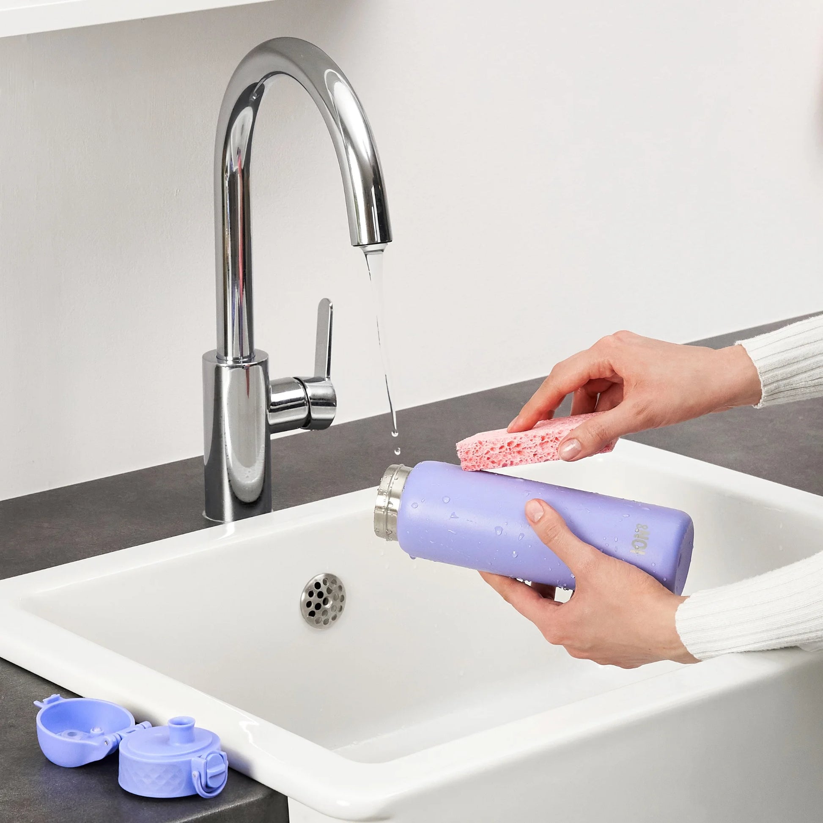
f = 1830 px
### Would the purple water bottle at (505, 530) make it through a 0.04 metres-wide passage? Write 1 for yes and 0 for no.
0

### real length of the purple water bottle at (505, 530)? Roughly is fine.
0.2 metres

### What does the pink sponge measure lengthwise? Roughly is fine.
0.1 metres

